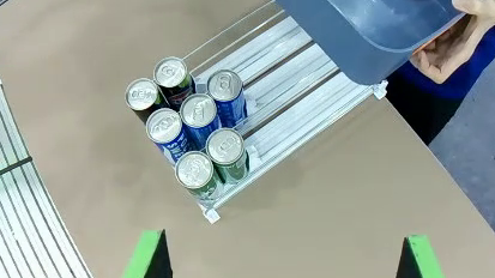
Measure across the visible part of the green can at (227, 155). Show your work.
Physical size ~ 4.7 cm
Edge pixels: (213, 163), (244, 147)
Size in the image = sqrt((244 - 213)**2 + (163 - 147)**2) = 35 px
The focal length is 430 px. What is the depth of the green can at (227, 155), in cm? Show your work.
Depth = focal length * physical size / size in the image = 430 * 4.7 / 35 = 57.7 cm
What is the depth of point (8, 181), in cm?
83.0
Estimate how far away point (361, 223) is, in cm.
68.1
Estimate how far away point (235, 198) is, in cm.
69.6
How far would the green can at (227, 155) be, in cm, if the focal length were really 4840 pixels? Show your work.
Depth = focal length * physical size / size in the image = 4840 * 4.7 / 35 = 649.9 cm
